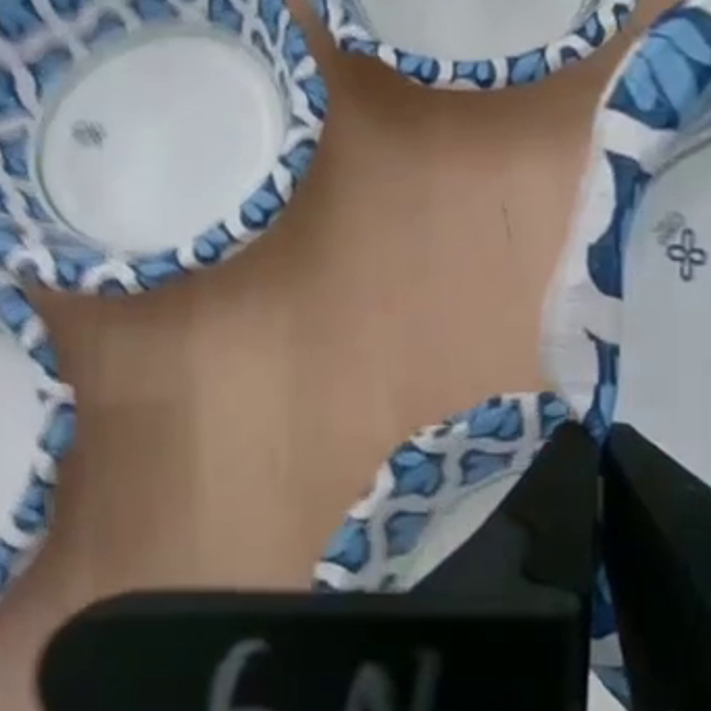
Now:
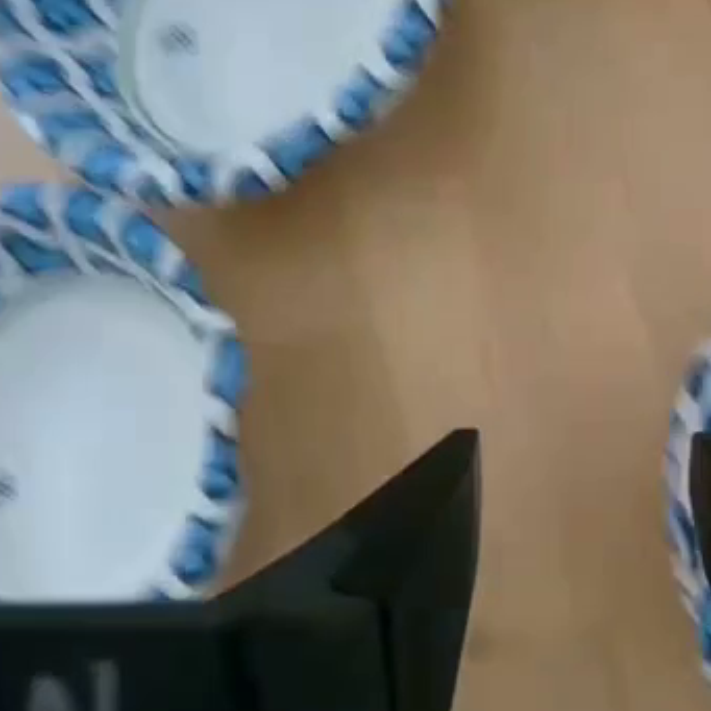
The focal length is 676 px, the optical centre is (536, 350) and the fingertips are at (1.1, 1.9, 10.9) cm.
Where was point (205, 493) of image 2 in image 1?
[15, 524]
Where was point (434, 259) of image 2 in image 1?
[252, 369]
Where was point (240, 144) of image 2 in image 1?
[116, 251]
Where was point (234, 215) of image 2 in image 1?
[94, 306]
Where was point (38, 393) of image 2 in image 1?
out of view
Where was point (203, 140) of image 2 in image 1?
[91, 230]
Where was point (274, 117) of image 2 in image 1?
[153, 224]
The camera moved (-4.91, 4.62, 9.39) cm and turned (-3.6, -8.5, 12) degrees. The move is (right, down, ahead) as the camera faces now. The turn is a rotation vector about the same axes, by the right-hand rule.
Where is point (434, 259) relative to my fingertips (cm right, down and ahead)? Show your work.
Match in image 1: (252, 369)
Lens distortion: small
With the camera's turn undone = (252, 369) rotated by (3.6, 8.5, -12) degrees = (369, 372)
Parallax in y = 372 - 259 = 113 px
Pixels from centre = 372 - 350 = 22 px
Depth = (focal length × move down - pixels from centre × move ahead) / parallax = (676 × 4.62 - 22 × 9.39) / 113 = (3123.12 - 206.58) / 113 = 2916.54 / 113 = 25.8 cm
Right of the camera = (x - centre x) × depth / focal length = (434 - 536) × 25.8 / 676 = -3.9 cm
Down from the camera = (y - centre y) × depth / focal length = (259 - 350) × 25.8 / 676 = -3.5 cm
Offset = (right, down, depth) - fingertips = (-3.9, -3.5, 25.8) - (1.1, 1.9, 10.9) = (-5.0, -5.4, 14.9) cm
Would closing now pinch that exact spot? no
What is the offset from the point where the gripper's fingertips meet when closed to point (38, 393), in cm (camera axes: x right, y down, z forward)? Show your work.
Match in image 1: out of view, so can't triangulate
Depth by eye ≈ 26.5 cm
Right of the camera ≈ -19.8 cm
Down from the camera ≈ 1.7 cm
Offset = (right, down, depth) - fingertips = (-19.8, 1.7, 26.5) - (1.1, 1.9, 10.9) = (-20.9, -0.2, 15.6) cm
Would closing now pinch that exact spot? no
